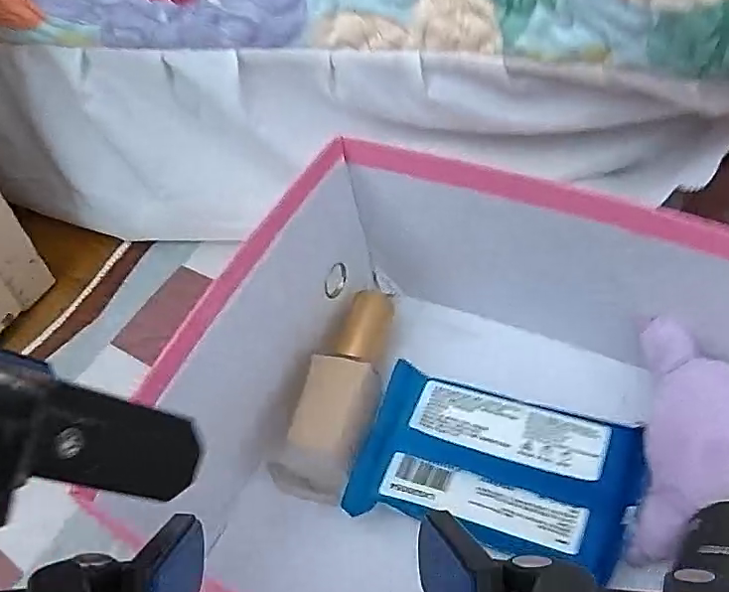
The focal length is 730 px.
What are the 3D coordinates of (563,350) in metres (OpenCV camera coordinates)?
(0.101, 0.026, 0.368)

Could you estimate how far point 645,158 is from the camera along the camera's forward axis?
14.90 inches

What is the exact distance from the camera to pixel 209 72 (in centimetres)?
40.2

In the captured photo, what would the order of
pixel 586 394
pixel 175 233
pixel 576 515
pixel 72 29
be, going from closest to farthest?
pixel 576 515 < pixel 586 394 < pixel 72 29 < pixel 175 233

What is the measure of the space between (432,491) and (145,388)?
0.130 meters

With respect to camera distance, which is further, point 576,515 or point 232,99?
point 232,99

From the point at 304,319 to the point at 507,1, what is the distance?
0.605 ft

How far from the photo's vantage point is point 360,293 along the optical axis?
386 millimetres

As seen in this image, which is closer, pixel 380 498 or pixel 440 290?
pixel 380 498

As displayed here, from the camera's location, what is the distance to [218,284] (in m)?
0.296

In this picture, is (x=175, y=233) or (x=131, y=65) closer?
(x=131, y=65)

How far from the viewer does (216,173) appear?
434mm

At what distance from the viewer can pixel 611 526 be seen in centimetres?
29.5

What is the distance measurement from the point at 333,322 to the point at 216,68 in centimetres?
15.8

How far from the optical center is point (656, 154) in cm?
36.9

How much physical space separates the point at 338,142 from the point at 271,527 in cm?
18.2

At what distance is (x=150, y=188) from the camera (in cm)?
44.8

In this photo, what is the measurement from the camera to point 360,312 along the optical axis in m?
0.378

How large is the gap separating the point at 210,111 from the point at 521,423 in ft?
0.797

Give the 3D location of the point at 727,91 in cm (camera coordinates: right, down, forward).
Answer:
(16.2, -9.3, 29.7)

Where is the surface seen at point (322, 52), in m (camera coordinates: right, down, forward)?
(-0.021, -0.132, 0.389)

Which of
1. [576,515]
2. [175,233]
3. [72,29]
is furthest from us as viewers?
[175,233]

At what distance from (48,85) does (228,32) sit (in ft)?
0.423
